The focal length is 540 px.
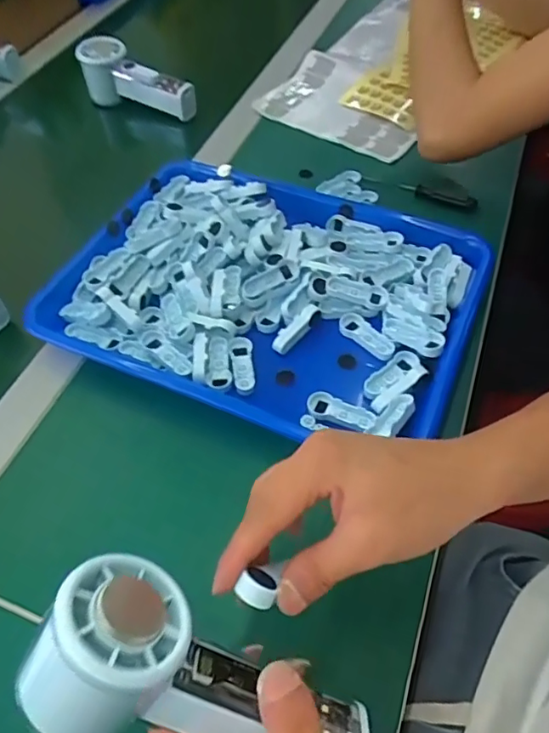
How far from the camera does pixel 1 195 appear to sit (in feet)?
3.37

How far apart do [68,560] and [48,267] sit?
0.91 metres

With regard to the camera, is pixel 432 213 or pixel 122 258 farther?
pixel 432 213

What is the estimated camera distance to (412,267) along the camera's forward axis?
458 mm

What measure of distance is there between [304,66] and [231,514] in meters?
0.54

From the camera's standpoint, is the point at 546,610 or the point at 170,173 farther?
the point at 170,173

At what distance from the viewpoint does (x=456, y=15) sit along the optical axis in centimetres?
47.5

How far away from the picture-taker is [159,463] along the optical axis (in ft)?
1.33

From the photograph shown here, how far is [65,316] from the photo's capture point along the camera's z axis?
44.1 cm

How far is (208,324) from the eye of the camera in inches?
17.10

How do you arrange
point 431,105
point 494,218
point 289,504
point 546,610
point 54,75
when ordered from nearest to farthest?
point 289,504
point 546,610
point 494,218
point 431,105
point 54,75

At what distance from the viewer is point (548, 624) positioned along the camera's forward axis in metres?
0.37

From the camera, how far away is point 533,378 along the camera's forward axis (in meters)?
0.72

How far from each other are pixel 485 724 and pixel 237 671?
18.9 cm

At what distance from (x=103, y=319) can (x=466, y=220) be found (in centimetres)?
34.7

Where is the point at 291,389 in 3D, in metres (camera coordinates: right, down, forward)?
(0.013, 0.017, 0.411)

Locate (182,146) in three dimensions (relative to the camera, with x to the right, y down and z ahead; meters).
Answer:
(-0.111, -0.265, 0.654)

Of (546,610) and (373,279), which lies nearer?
(546,610)

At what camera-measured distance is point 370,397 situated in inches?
15.83

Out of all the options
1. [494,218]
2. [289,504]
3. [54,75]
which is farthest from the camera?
[54,75]

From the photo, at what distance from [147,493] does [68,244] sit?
859 mm

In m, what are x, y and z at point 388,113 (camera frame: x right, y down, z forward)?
(0.127, -0.282, 0.604)

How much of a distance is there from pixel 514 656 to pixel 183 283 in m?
0.36
